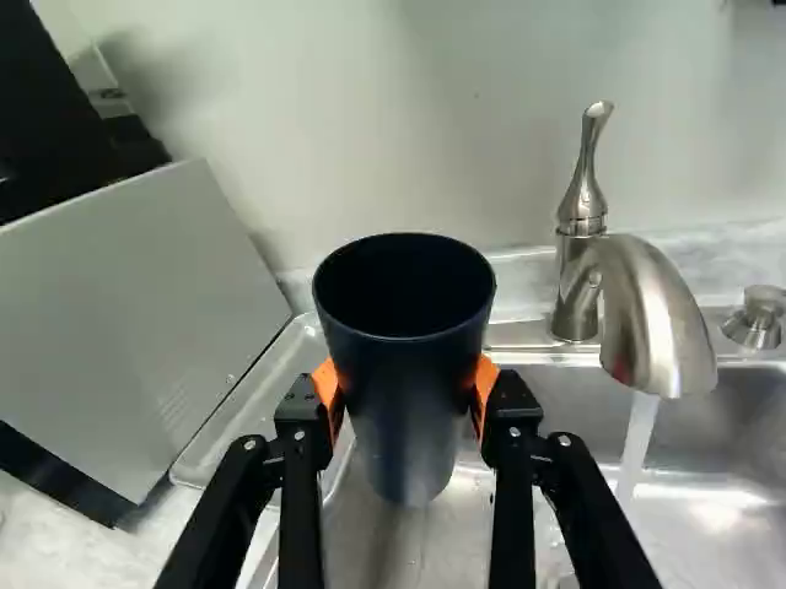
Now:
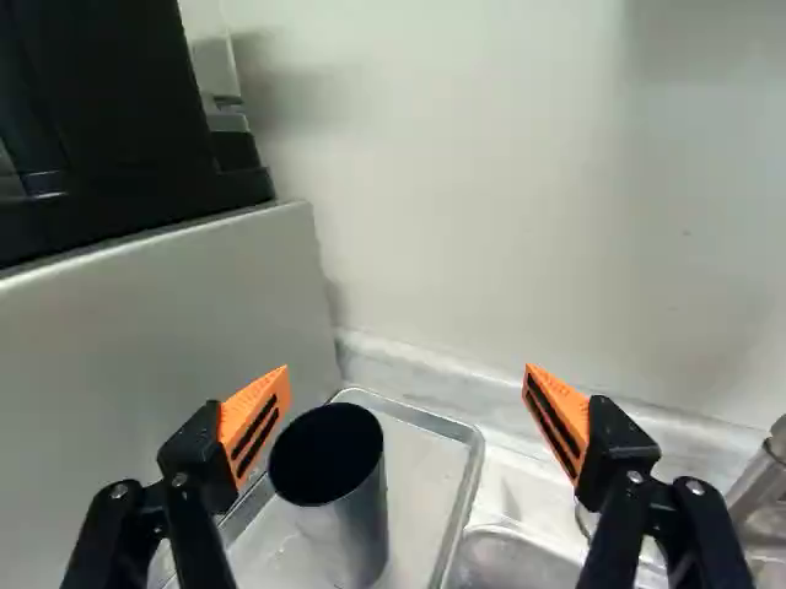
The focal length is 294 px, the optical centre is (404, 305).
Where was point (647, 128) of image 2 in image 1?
[417, 22]
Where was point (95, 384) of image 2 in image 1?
[73, 301]
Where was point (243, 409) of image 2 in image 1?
moved
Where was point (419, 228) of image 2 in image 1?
[302, 160]
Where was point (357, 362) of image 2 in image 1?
[302, 293]
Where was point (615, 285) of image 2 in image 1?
[450, 156]
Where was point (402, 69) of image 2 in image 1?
[237, 29]
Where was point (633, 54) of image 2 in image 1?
out of view
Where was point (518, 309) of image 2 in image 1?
[397, 202]
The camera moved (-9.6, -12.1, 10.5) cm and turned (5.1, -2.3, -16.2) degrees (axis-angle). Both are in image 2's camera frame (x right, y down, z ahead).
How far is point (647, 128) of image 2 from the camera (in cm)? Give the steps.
Match in image 1: (417, 22)
Lens distortion: small
With the camera's turn undone = (417, 22) rotated by (-5.1, 2.3, 16.2) degrees = (497, 81)
Disparity in x = 497 - 647 = -150 px
Pixels from centre = 497 - 404 = 93 px
Depth = (focal length * move right - pixels from centre * move ahead) / disparity = (294 * (-9.6) - 93 * 10.5) / (-150) = (-2822.4 - 976.5) / (-150) = -3798.9 / (-150) = 25.3 cm
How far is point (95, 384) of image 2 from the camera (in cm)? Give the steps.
Match in image 1: (73, 301)
Lens distortion: too large to triangulate
Depth by eye ≈ 19.3 cm
